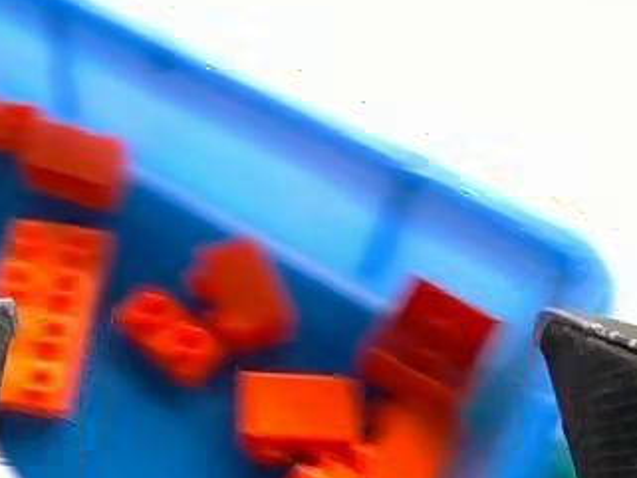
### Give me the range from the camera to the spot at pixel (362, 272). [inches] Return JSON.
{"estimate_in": 9.2}

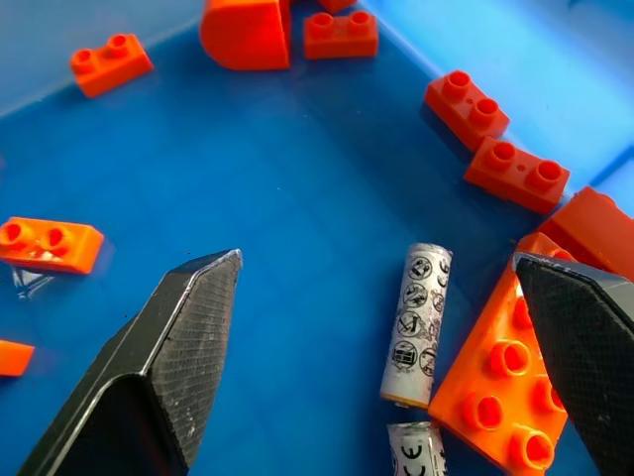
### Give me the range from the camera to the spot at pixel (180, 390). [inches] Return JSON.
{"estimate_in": 2.6}

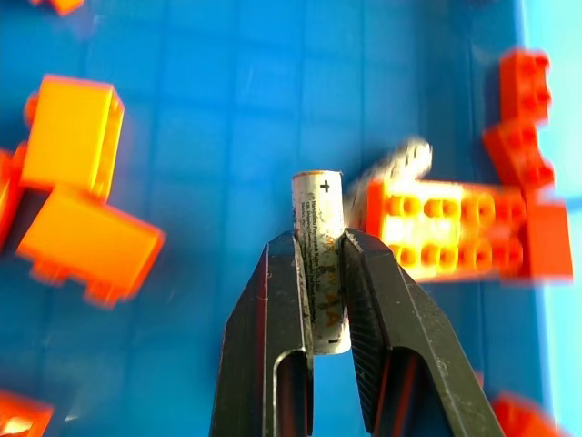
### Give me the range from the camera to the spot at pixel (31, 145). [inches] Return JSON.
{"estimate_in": 4.1}

